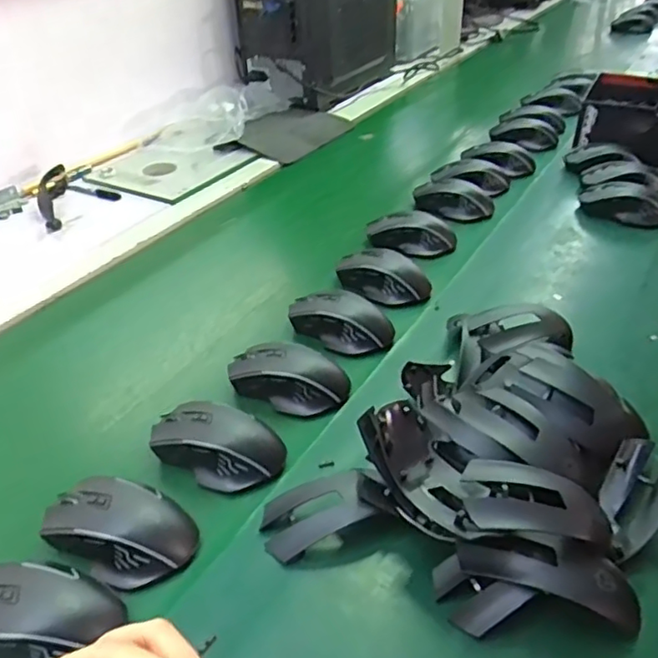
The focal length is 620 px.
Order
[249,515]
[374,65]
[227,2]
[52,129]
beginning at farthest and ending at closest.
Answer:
[374,65]
[227,2]
[52,129]
[249,515]

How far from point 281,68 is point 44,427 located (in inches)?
34.82

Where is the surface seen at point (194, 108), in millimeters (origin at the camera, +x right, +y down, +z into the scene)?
(-273, -450, 1253)

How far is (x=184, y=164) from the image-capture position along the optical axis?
3.507 feet

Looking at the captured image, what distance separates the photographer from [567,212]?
0.877 metres

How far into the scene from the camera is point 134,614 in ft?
1.404

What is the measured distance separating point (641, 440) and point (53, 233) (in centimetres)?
79.3

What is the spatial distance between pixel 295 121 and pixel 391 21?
1.149 feet

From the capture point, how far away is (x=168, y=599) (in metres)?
0.432

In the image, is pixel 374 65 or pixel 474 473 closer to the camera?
pixel 474 473

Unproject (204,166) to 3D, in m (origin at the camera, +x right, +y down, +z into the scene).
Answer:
(-0.218, -0.284, 1.074)

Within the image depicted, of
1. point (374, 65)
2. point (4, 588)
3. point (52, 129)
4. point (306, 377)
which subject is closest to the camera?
point (4, 588)

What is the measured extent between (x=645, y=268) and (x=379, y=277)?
1.062 feet

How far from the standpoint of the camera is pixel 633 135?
95.9cm

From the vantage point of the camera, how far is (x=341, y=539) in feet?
1.518

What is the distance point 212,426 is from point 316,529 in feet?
0.420

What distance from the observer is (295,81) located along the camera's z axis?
1.226 meters

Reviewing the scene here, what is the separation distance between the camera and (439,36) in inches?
62.55

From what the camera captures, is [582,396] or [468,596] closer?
[468,596]

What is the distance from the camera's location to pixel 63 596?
0.403 metres

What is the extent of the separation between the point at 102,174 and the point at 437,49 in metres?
0.997

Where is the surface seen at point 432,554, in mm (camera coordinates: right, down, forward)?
(74, 160, 435)

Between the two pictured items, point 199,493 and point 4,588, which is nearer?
point 4,588
